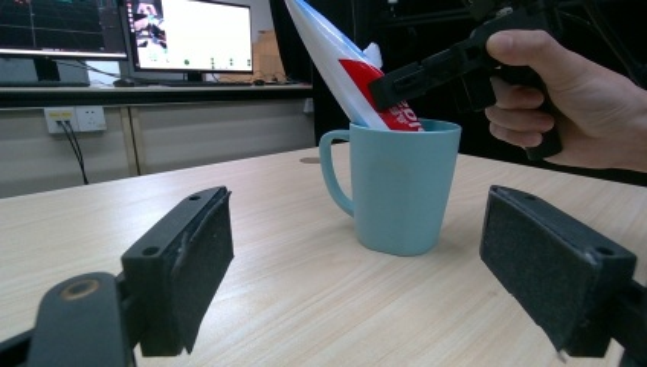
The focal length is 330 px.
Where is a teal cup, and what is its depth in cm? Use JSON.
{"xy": [403, 161], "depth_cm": 23.7}
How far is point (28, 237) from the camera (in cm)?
29.0
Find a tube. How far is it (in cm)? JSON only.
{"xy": [347, 69], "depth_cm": 25.2}
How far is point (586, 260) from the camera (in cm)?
6.2
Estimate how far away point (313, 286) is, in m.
0.226
